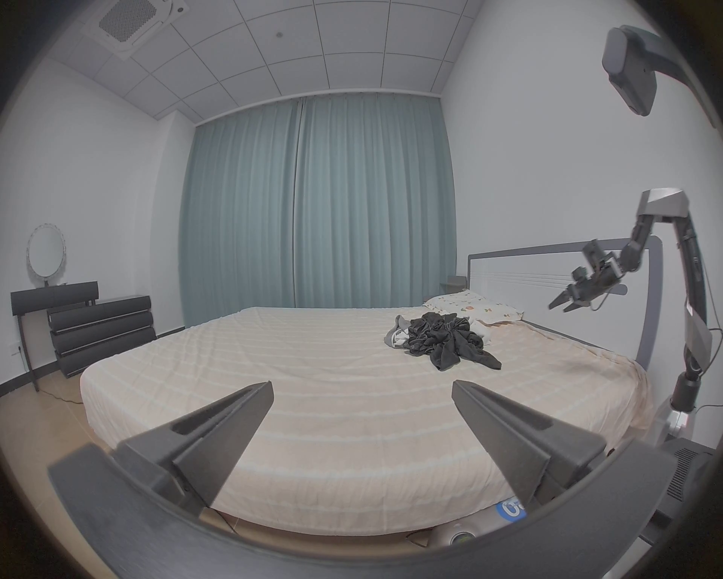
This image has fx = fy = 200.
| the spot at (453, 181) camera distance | 72 inches |
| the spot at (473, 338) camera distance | 28 inches |
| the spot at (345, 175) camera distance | 73 inches |
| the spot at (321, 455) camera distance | 11 inches |
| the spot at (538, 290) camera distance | 33 inches |
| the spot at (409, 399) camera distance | 18 inches |
